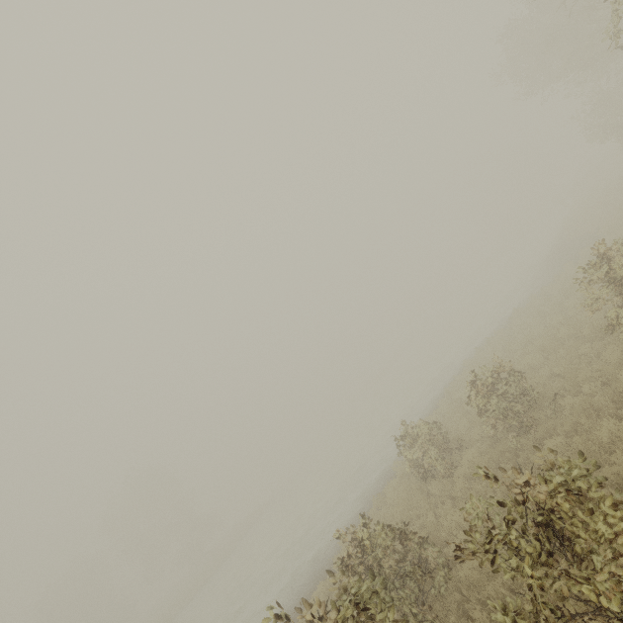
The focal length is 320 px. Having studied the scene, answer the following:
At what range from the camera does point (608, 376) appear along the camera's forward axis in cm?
742

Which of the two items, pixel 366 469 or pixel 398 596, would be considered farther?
pixel 366 469

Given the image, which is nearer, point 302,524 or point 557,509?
point 557,509

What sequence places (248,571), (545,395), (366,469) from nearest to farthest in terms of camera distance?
(545,395), (366,469), (248,571)

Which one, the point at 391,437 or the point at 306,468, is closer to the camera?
the point at 391,437

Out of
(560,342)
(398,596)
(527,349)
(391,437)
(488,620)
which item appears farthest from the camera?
(391,437)

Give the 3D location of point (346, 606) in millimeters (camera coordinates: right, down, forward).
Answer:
(432, 3607, 3884)

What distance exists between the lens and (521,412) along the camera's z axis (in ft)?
27.1

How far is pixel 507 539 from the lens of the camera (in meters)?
3.44

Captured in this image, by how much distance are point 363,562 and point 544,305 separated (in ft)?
50.6

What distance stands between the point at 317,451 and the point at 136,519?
2810cm

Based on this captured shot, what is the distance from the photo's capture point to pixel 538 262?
28.7 m

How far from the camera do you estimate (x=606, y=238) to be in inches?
650
